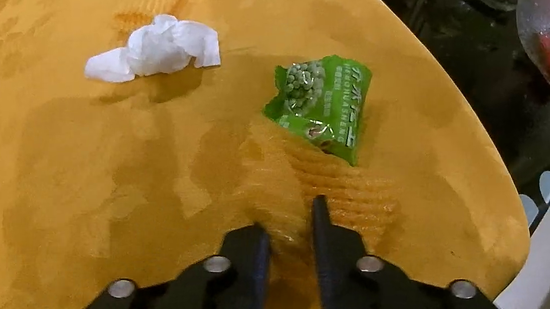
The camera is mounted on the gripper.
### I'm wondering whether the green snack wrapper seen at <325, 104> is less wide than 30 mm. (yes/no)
no

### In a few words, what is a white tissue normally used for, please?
Wiping hands, faces or spills

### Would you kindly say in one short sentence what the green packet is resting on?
The green packet is resting on yellow-orange fabric.

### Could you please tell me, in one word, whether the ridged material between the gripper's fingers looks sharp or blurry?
Blurry

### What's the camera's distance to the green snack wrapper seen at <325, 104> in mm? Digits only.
149

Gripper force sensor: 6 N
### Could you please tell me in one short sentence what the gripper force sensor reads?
The gripper force sensor reads 6 N.

